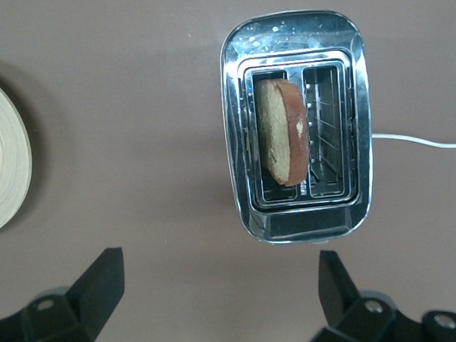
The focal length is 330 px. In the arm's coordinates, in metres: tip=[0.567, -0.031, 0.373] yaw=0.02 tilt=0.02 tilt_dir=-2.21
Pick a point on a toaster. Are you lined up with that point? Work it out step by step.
Toaster: at (312, 49)
Spot straight below the gripper: (237, 168)
Gap right in the picture ≈ 0.077 m
Gap up in the picture ≈ 0.123 m
Picture right, in the arm's axes = (cos(yaw), sin(yaw)) = (cos(0.02), sin(0.02)) = (1.000, 0.020)
Picture up, in the arm's axes = (-sin(yaw), cos(yaw)) = (-0.020, 1.000)
Move = gap right × picture right + gap up × picture up = 0.077 × (1.000, 0.020) + 0.123 × (-0.020, 1.000) = (0.075, 0.125) m
Target = tip + move = (0.567, -0.031) + (0.075, 0.125) = (0.642, 0.094) m
Length of the move = √(0.075² + 0.125²) = 0.146 m
Lined up (within 0.02 m)? 0.146 ≥ 0.02, so no
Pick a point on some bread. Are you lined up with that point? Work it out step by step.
Bread: at (282, 116)
Spot straight below the gripper: (237, 168)
Gap right in the picture ≈ 0.044 m
Gap up in the picture ≈ 0.058 m
Picture right, in the arm's axes = (cos(yaw), sin(yaw)) = (cos(0.02), sin(0.02)) = (1.000, 0.020)
Picture up, in the arm's axes = (-sin(yaw), cos(yaw)) = (-0.020, 1.000)
Move = gap right × picture right + gap up × picture up = 0.044 × (1.000, 0.020) + 0.058 × (-0.020, 1.000) = (0.043, 0.059) m
Target = tip + move = (0.567, -0.031) + (0.043, 0.059) = (0.610, 0.028) m
Length of the move = √(0.043² + 0.059²) = 0.073 m
Lined up (within 0.02 m)? 0.073 ≥ 0.02, so no
